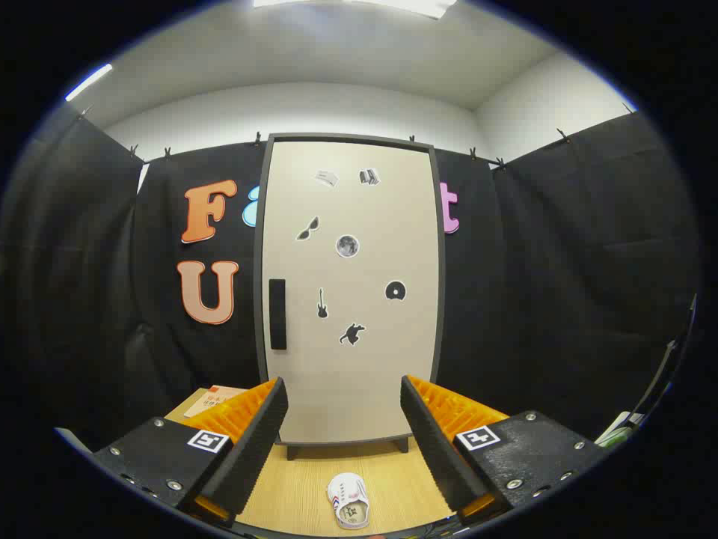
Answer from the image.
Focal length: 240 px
the tall beige shoe cabinet at pixel x=351, y=292 depth (from camera) = 0.437 m
range to the black vertical handle at pixel x=277, y=314 = 0.389 m
range the point at x=376, y=420 to the tall beige shoe cabinet at pixel x=351, y=292 = 0.329 m
depth at the point at x=362, y=153 = 0.456 m
depth to the point at x=324, y=418 = 0.413 m
